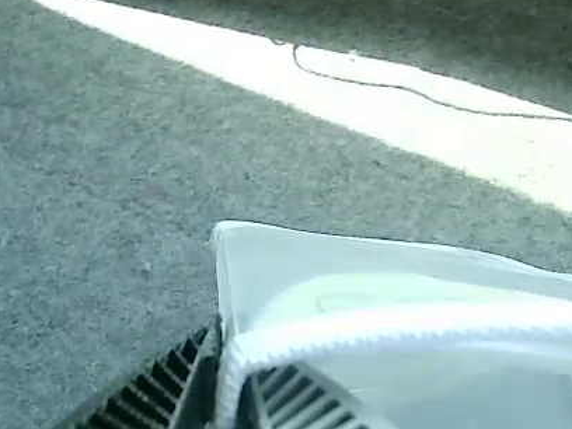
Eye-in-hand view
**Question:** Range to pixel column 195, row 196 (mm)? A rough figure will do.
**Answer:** 383 millimetres

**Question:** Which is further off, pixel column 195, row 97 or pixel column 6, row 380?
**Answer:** Pixel column 195, row 97

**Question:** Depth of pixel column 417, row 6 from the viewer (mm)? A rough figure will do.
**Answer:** 473 millimetres

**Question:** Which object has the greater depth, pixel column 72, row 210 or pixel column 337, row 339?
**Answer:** Pixel column 72, row 210

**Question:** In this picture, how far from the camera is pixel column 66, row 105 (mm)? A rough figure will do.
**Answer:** 423 millimetres

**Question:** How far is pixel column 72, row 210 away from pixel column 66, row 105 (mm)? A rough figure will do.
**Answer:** 87 millimetres

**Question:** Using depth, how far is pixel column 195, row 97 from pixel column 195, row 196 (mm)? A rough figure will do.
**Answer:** 82 millimetres

